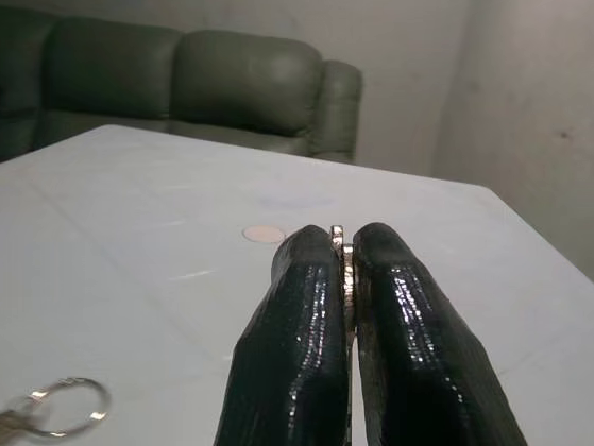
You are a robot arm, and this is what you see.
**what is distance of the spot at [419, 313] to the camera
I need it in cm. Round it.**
7 cm

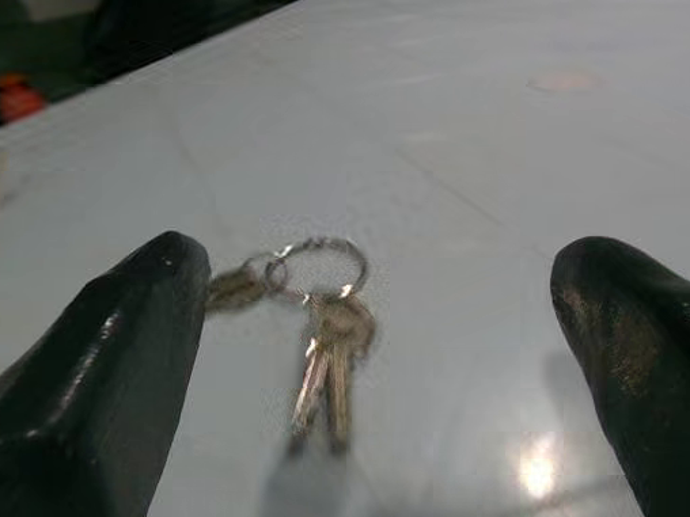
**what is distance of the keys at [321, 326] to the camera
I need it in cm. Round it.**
19 cm

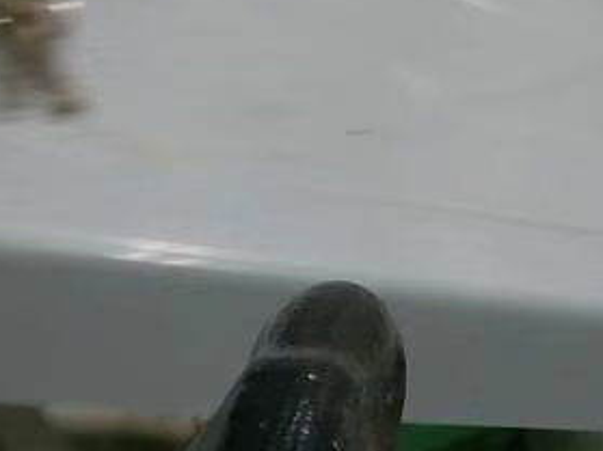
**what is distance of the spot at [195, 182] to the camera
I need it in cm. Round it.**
21 cm

